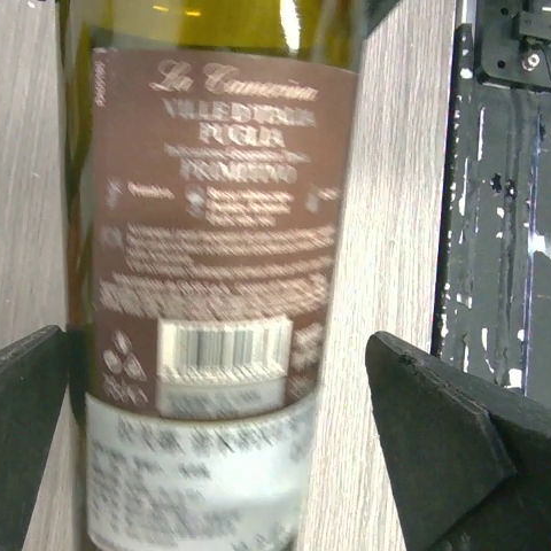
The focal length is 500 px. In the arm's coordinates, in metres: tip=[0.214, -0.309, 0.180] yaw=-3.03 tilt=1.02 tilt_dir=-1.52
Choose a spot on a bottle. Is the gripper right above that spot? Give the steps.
Bottle: at (208, 86)
Spot straight below the gripper: (215, 337)
Gap right in the picture ≈ -0.005 m
Gap up in the picture ≈ 0.045 m
Picture right, in the arm's axes = (cos(yaw), sin(yaw)) = (cos(-3.03), sin(-3.03)) = (-0.994, -0.111)
Picture up, in the arm's axes = (-sin(yaw), cos(yaw)) = (0.111, -0.994)
Move = gap right × picture right + gap up × picture up = -0.005 × (-0.994, -0.111) + 0.045 × (0.111, -0.994) = (0.010, -0.044) m
Goal = tip + move = (0.214, -0.309) + (0.010, -0.044) = (0.224, -0.353) m
Length of the move = √(0.010² + (-0.044)²) = 0.045 m
Lined up (within 0.02 m)? 0.045 ≥ 0.02, so no
